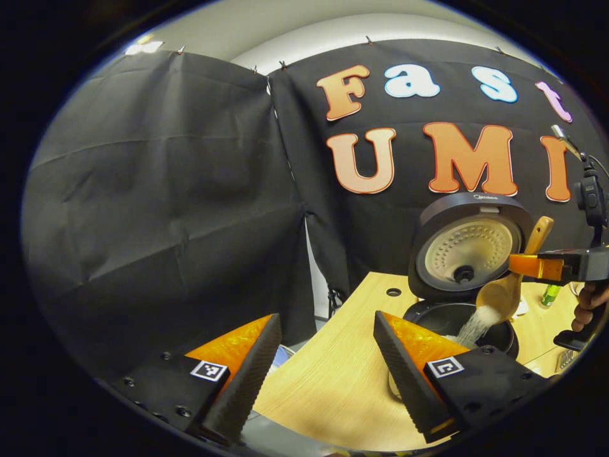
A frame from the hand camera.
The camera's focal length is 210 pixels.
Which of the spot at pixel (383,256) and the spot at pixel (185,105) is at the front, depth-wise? the spot at pixel (185,105)
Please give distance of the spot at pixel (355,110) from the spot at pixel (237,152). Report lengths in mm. 553 millimetres
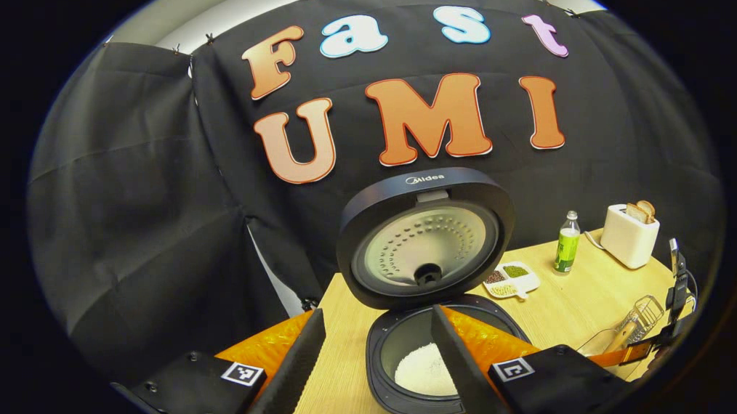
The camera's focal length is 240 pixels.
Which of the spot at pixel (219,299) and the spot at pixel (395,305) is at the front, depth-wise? the spot at pixel (395,305)
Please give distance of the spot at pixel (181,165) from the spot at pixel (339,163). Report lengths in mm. 592 millimetres
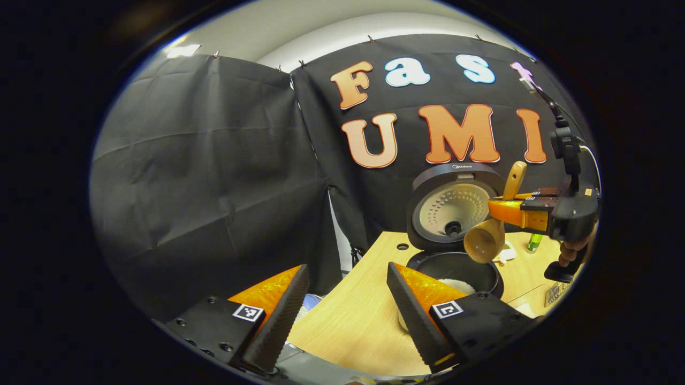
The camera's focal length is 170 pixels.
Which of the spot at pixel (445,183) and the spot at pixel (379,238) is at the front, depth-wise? the spot at pixel (445,183)
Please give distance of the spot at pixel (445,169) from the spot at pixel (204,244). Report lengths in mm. 714 millimetres
